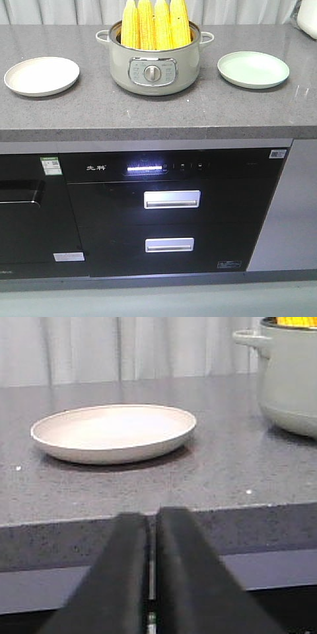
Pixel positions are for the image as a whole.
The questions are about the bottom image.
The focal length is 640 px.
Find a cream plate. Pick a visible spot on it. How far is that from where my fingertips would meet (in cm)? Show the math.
Where the fingertips would meet: at (150, 552), depth ≈ 12.0 cm
Cream plate: at (113, 430), depth ≈ 78.7 cm
Forward = object depth - fingertip depth = 78.7 - 12.0 = 66.7 cm
Right of the fingertips ≈ -4.3 cm
Down from the fingertips ≈ 1.7 cm
Distance = sqrt(forward^2 + right^2 + down^2) = sqrt(66.7^2 + (-4.3)^2 + 1.7^2) = 66.9 cm
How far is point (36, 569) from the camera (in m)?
0.559
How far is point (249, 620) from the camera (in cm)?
8.0
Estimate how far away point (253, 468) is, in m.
0.655
